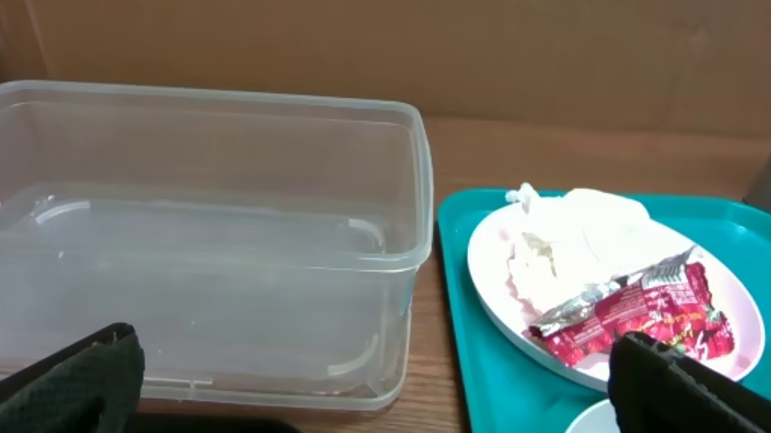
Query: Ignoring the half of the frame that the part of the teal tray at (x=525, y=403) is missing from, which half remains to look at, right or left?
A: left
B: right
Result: B
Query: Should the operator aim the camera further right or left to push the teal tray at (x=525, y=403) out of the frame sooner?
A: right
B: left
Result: B
